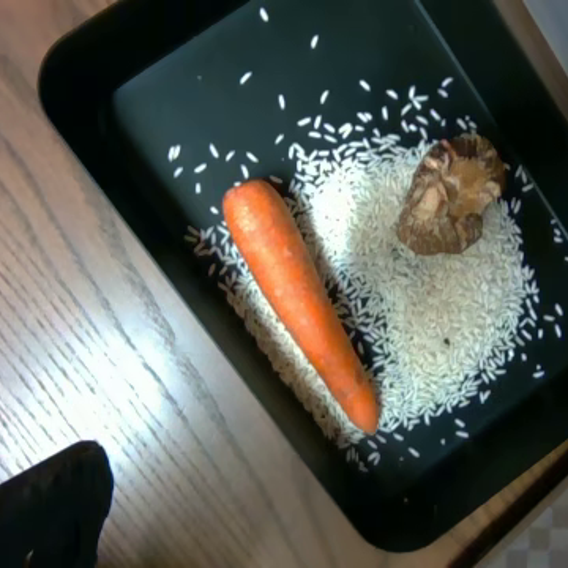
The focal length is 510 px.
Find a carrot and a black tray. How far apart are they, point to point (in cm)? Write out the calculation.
Carrot: pixel (257, 215), depth ≈ 22.6 cm
Black tray: pixel (138, 84), depth ≈ 24.5 cm
Offset across the image ≈ 9.0 cm
Depth offset = 24.5 - 22.6 = 1.9 cm
Distance = sqrt(offset across the image^2 + depth offset^2) = sqrt(9.0^2 + 1.9^2) = 9.2 cm
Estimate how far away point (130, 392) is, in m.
0.256
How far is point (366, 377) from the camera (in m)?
0.258
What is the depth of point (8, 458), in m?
0.251
